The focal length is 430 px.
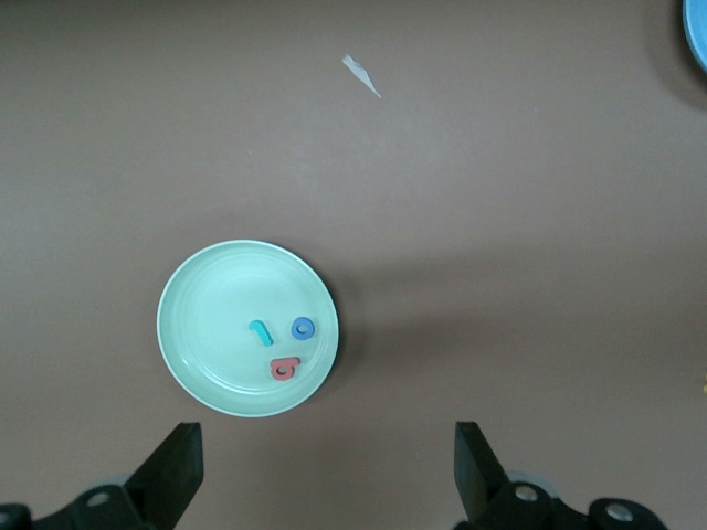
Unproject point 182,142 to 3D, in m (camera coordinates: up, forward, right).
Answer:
(0.137, 0.460, -0.188)

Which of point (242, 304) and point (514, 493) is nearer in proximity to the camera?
point (514, 493)

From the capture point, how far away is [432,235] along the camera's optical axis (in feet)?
1.528

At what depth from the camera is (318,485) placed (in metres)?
0.515

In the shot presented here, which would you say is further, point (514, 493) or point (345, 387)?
point (345, 387)

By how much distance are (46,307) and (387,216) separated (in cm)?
40.7

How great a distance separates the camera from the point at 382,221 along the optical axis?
465 millimetres

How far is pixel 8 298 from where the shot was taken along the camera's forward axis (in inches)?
19.43

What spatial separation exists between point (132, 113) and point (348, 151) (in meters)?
0.237

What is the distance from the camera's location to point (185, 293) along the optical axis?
475 millimetres

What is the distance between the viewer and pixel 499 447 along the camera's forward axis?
500 millimetres

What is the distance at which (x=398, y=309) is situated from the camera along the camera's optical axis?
47.9 centimetres

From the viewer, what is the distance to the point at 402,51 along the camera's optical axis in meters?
0.438

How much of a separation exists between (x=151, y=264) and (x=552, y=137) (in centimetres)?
45.8

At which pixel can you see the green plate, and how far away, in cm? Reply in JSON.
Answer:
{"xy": [210, 321], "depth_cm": 48.4}

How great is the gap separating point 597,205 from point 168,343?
49.0 cm

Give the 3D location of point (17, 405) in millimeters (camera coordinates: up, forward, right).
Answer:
(-165, 514, -411)
